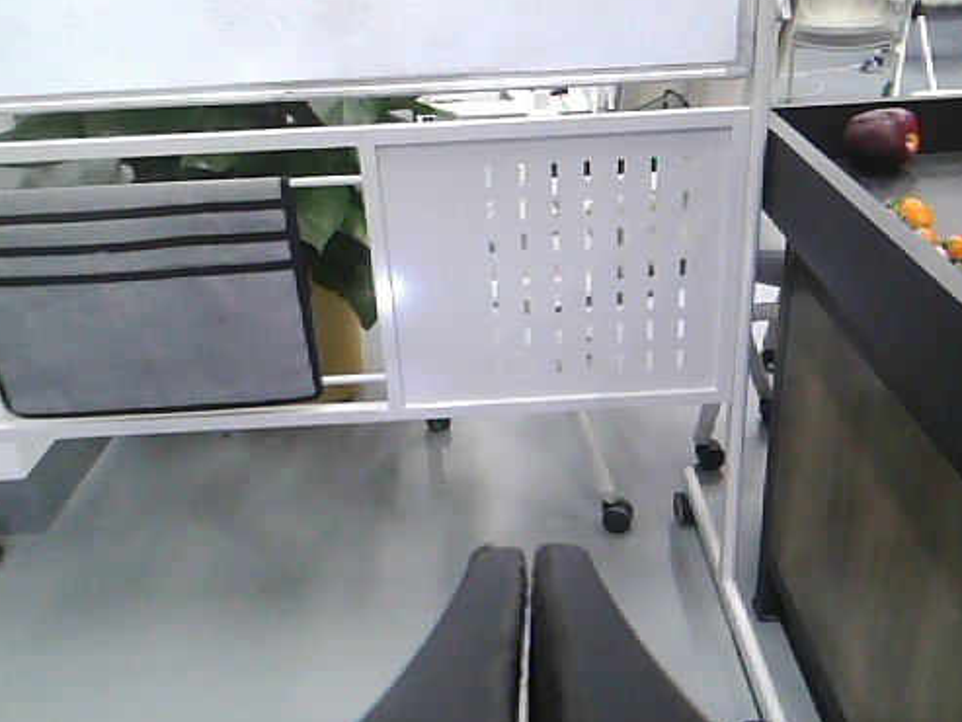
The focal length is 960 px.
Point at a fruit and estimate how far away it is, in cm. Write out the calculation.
Location: (879, 143)
Endpoints: (841, 140), (920, 140)
Span in the image = 920 - 841 = 79 px
Real span ≈ 9.0 cm
Distance = focal length · real span / span in the image = 960 · 9.0 / 79 = 109.4 cm
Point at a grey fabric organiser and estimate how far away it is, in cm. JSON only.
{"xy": [121, 297], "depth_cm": 117.7}
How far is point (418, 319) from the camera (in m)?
1.218
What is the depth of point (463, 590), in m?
0.103
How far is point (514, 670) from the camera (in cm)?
8.8
